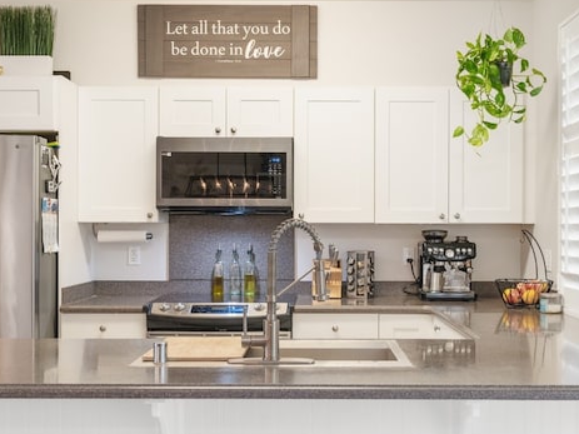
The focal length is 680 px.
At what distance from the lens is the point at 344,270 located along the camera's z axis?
13.4 ft

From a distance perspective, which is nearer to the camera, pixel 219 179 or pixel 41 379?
pixel 41 379

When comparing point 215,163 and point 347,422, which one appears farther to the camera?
point 215,163

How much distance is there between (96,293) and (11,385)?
8.30 ft

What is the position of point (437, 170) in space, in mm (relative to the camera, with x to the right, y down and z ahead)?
(825, -258, 3780)

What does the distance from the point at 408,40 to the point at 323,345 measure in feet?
7.81

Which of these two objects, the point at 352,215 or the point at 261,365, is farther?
the point at 352,215

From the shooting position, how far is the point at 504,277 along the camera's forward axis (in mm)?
4087

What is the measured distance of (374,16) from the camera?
4.04m

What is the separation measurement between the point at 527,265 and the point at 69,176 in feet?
8.69

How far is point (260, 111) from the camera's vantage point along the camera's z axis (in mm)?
3800

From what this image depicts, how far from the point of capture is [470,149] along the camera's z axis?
3.78 metres

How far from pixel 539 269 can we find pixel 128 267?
94.6 inches

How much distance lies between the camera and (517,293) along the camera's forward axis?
3.31 meters

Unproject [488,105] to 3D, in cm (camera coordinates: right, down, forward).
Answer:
(95, -53, 323)

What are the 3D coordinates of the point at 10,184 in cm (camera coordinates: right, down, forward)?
(-138, -16, 341)

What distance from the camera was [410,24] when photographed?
4.04 m

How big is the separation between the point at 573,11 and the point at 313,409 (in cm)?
239

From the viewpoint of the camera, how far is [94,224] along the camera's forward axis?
411cm

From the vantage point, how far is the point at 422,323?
3.50 m

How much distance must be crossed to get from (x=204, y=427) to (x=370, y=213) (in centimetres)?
215
